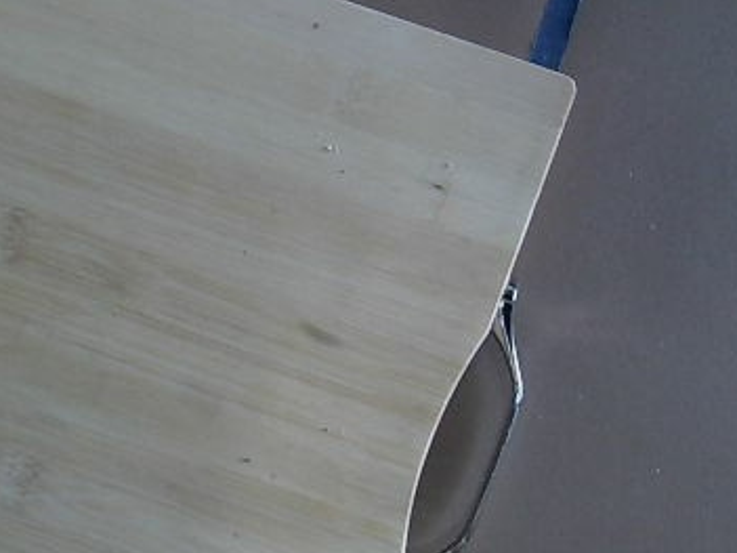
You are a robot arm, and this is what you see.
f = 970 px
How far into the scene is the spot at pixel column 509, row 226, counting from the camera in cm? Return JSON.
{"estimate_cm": 30.6}

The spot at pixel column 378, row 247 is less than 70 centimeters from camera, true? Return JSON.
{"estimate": true}

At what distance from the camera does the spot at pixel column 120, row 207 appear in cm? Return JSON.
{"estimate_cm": 30.6}

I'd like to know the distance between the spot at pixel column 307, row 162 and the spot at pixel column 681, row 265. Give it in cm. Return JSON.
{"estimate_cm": 12.4}

